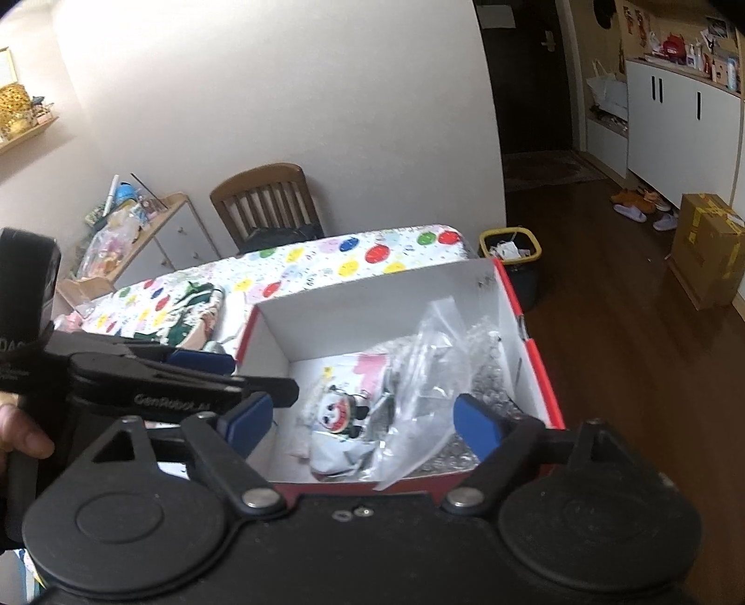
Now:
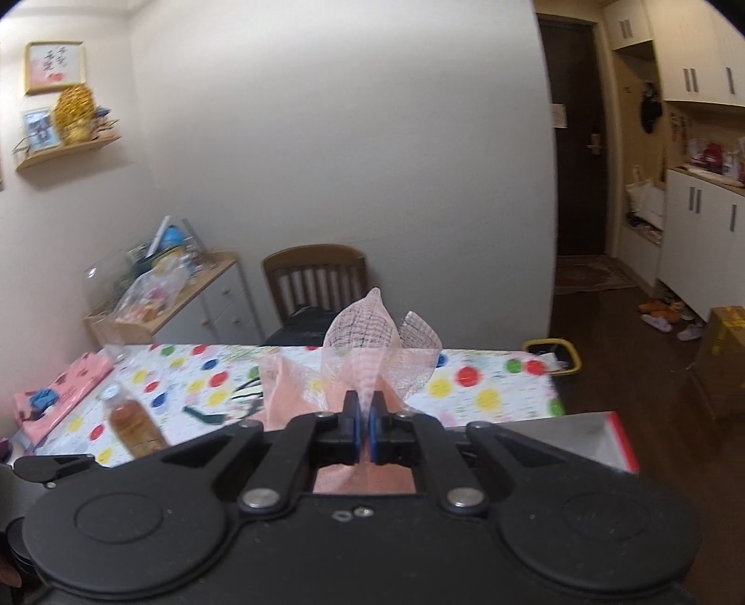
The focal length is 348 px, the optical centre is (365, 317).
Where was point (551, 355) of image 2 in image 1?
[510, 244]
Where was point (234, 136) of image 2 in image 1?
[163, 86]
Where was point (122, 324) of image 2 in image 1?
[84, 281]
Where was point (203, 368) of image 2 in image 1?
[151, 297]
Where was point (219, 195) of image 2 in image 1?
[159, 143]
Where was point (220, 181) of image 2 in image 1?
[158, 130]
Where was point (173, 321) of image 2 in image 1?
[130, 267]
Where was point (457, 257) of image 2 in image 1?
[396, 155]
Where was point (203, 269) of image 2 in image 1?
[157, 215]
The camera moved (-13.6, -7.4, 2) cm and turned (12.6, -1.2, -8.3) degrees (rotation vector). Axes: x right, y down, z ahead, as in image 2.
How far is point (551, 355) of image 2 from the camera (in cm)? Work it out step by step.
Same point in image 1: (510, 244)
Lens distortion: too large to triangulate
Estimated depth: about 127.1 cm
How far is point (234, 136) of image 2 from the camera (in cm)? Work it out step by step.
Same point in image 1: (163, 86)
Lens distortion: too large to triangulate
Estimated depth: about 112.2 cm
